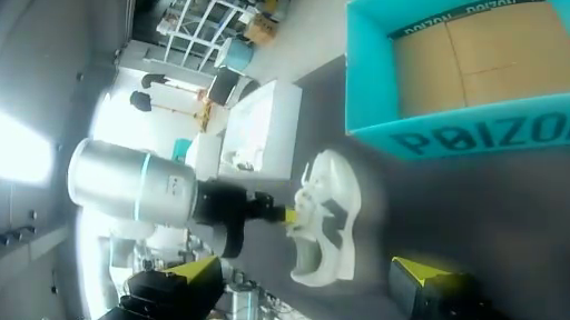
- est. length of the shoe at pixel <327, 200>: 27.8 centimetres
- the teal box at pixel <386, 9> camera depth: 35.9 centimetres
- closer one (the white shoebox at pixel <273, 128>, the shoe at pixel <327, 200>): The shoe
